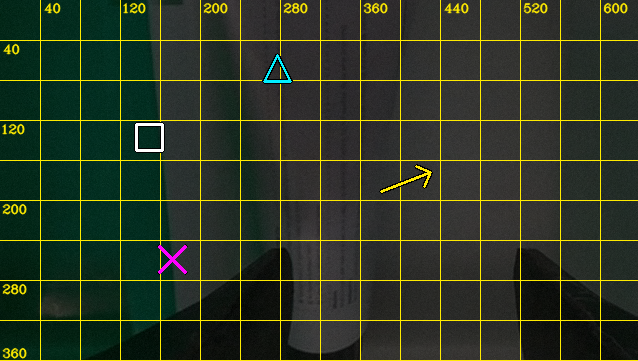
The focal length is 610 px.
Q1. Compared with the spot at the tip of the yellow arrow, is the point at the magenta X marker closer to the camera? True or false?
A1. True

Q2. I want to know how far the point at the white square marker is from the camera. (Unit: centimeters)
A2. 14.0

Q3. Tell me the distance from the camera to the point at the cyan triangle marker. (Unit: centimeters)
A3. 13.9

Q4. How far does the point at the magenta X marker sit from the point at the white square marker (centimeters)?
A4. 2.8

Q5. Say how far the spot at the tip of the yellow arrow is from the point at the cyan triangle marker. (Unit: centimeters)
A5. 8.6

